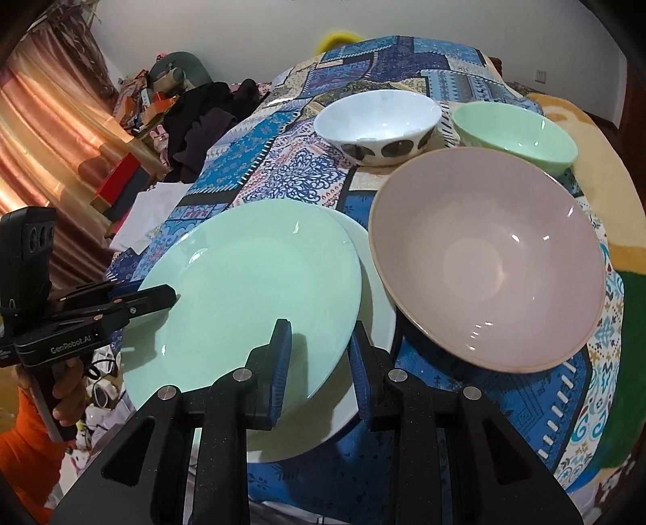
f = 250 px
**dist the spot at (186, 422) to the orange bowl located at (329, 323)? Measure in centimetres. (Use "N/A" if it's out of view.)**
N/A

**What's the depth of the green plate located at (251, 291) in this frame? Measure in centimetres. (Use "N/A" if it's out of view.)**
About 15.8 cm

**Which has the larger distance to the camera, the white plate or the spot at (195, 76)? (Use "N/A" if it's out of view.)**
The spot at (195, 76)

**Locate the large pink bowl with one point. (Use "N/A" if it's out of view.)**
(485, 259)

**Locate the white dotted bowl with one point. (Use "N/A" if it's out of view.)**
(376, 118)

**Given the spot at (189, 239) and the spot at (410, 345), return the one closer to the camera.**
The spot at (410, 345)

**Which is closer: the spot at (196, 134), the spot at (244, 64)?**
The spot at (196, 134)

